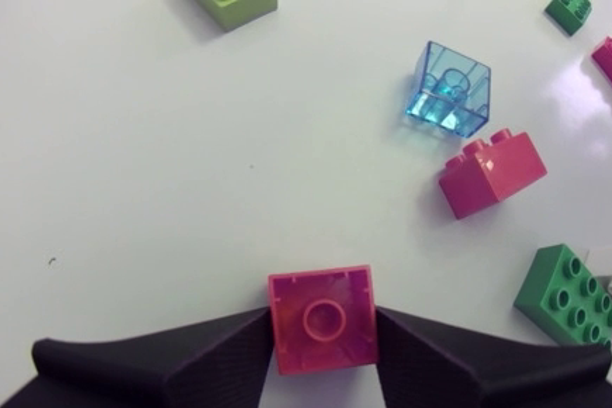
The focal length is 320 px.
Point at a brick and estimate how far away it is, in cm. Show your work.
Location: (324, 320)
Endpoints: (318, 270), (329, 371)
Span in the image = sqrt((329 - 318)^2 + (371 - 270)^2) = 102 px
Physical span: about 3.2 cm
Distance from the camera = focal length * physical span / span in the image = 320 * 3.2 / 102 = 10.0 cm
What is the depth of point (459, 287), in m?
0.12
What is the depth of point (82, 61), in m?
0.13
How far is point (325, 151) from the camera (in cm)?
12.6
